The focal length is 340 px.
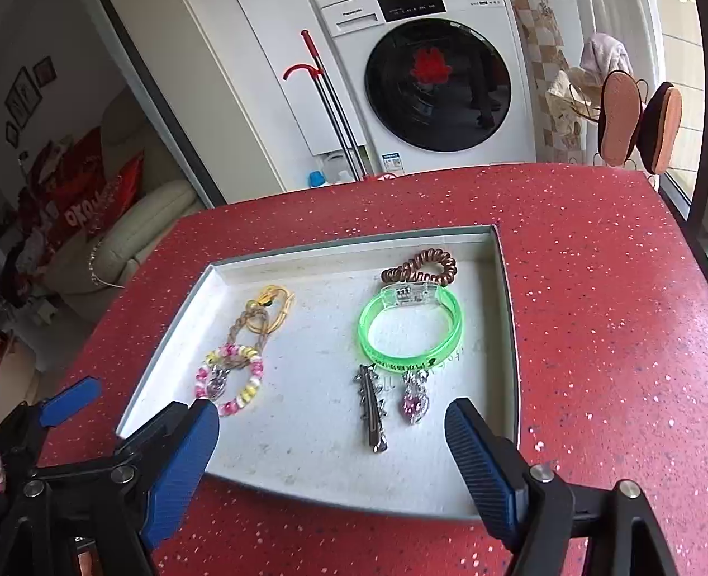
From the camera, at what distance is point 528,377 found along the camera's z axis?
0.196 m

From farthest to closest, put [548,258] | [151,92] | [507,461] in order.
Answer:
1. [151,92]
2. [548,258]
3. [507,461]

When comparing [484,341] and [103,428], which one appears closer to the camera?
[484,341]

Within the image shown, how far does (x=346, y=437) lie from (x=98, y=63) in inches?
104.19

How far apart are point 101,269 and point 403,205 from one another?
1088 millimetres

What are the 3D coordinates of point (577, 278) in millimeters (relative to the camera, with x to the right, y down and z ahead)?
(179, -11, 233)

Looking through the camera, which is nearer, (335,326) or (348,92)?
(335,326)

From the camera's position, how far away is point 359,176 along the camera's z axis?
120.6 cm

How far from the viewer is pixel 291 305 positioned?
1.009 feet

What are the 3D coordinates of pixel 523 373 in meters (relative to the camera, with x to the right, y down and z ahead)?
(0.111, 0.053, 0.198)

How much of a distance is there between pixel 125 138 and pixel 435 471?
192.0 centimetres

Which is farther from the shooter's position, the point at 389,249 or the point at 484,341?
the point at 389,249

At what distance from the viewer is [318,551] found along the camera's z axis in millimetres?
155

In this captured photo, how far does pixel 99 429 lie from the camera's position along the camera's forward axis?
0.908 feet

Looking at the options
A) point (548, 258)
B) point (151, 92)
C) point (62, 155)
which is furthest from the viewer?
point (62, 155)

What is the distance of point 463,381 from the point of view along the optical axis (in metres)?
0.205

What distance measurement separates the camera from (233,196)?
1193 millimetres

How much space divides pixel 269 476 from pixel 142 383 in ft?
0.492

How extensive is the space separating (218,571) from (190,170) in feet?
4.161

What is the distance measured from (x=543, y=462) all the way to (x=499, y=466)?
12.0 cm

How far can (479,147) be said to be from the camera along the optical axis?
1.099 m

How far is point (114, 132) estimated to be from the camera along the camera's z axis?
4.516 feet

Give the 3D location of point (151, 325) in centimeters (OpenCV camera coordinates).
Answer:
(-25.4, 4.3, 37.8)
